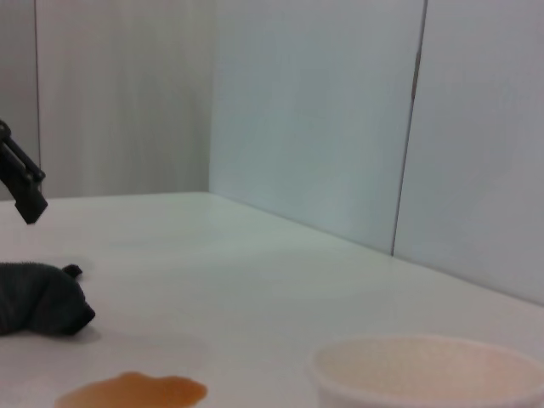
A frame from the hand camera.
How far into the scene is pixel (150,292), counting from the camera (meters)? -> It's about 0.430 meters away.
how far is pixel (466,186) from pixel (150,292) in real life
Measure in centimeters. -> Around 30.6 centimeters, point to point.
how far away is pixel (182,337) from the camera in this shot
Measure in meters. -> Depth: 0.358 meters.
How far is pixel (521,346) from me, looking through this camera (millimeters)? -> That's 376 millimeters.
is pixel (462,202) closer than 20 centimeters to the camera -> No.
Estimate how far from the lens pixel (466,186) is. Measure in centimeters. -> Looks like 49.3 centimeters.
